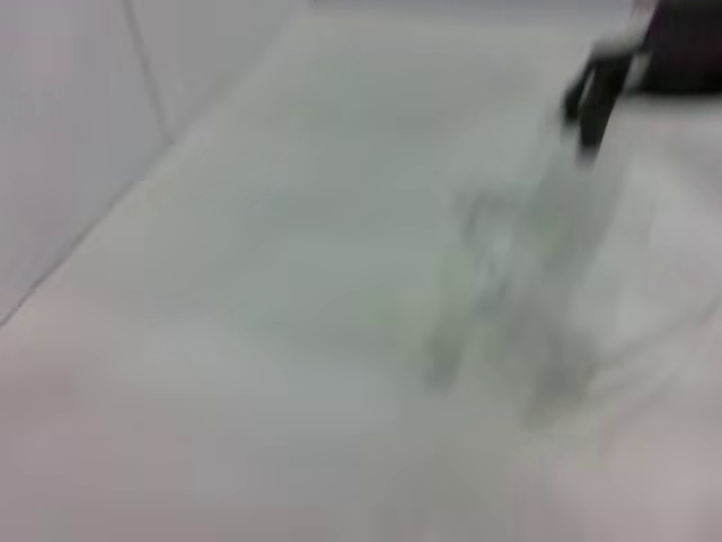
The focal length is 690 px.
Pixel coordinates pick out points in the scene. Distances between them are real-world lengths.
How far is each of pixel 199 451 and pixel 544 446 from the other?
20.1 centimetres

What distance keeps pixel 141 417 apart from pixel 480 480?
208mm

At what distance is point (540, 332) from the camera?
0.459 m

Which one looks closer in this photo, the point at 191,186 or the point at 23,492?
the point at 23,492

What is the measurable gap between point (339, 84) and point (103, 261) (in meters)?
0.328

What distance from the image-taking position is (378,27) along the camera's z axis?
2.732 ft

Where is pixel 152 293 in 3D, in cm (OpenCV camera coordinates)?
(-14.9, 1.4, 51.2)

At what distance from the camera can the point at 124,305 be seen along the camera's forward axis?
0.504m

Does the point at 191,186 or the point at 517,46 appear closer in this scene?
the point at 191,186

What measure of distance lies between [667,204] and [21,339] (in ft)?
1.629

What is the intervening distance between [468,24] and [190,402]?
1.947ft

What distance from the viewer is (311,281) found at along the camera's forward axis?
1.674 feet

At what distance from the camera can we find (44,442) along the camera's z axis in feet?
1.381

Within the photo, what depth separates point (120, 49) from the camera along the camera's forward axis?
0.556 meters

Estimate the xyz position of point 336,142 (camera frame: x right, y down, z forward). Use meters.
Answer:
(-0.016, -0.125, 0.653)

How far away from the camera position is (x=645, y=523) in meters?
0.359

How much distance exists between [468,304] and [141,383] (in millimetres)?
227

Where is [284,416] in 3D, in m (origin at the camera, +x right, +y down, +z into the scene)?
(-0.042, 0.087, 0.423)

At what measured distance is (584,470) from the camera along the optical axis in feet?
1.257

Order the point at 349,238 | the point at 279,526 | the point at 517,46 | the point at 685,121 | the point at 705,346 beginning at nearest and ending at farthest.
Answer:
the point at 279,526, the point at 705,346, the point at 349,238, the point at 685,121, the point at 517,46

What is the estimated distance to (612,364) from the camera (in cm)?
43.6

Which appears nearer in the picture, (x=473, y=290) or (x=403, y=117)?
(x=473, y=290)

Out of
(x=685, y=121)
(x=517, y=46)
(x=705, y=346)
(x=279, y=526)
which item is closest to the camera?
(x=279, y=526)
